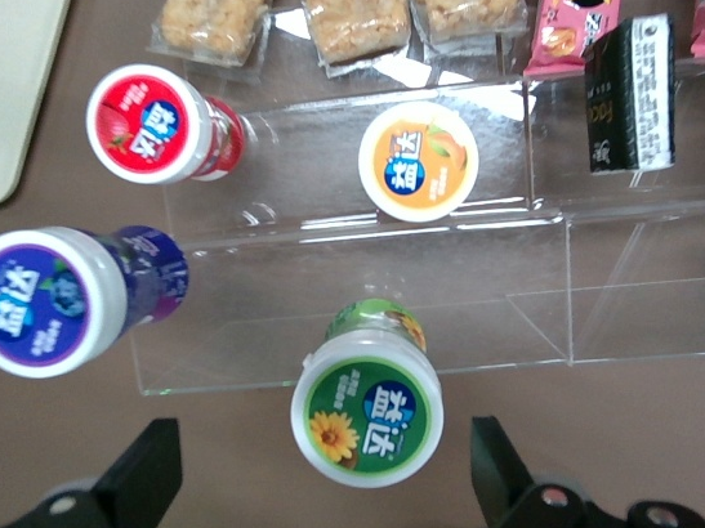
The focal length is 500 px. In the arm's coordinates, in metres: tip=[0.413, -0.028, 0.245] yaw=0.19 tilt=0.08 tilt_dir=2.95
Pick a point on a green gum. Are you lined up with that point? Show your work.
Green gum: at (367, 411)
Going straight down, the gripper lands at: (338, 397)
Offset right in the image: about 0.010 m
Offset up in the image: about -0.005 m
Image right, in the arm's axes = (cos(yaw), sin(yaw)) = (cos(0.19), sin(0.19)) = (0.982, 0.189)
Image up, in the arm's axes = (-sin(yaw), cos(yaw)) = (-0.189, 0.982)
Move = offset right * image right + offset up * image up = 0.010 * (0.982, 0.189) + (-0.005) * (-0.189, 0.982) = (0.011, -0.003) m
New position = tip + move = (0.413, -0.028) + (0.011, -0.003) = (0.424, -0.031) m
Length of the move = sqrt(0.011^2 + (-0.003)^2) = 0.011 m
Lined up (within 0.02 m)? 0.011 < 0.02, so yes
